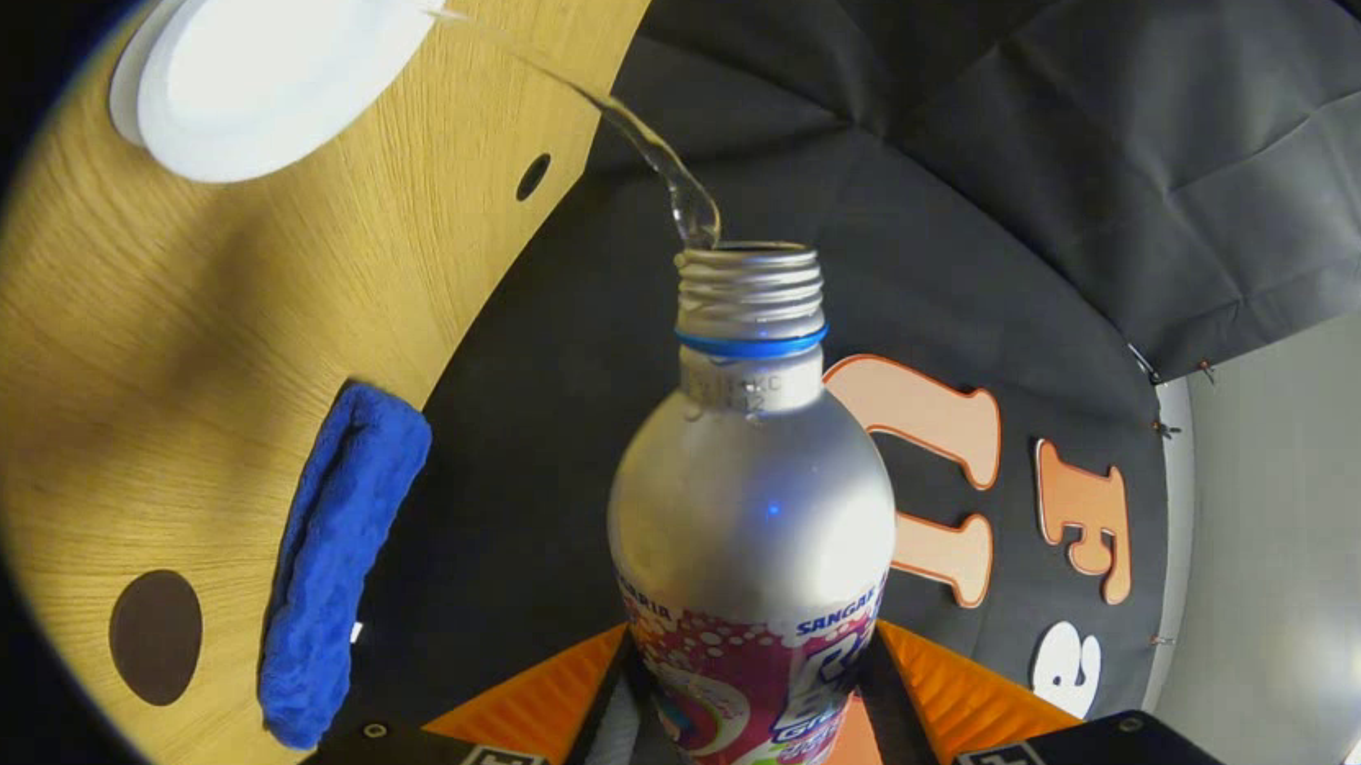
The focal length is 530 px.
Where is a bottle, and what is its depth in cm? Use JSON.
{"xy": [752, 495], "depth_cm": 9.0}
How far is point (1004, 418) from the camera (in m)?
0.780
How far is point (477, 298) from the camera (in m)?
0.541
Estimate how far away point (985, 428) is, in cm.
74.3
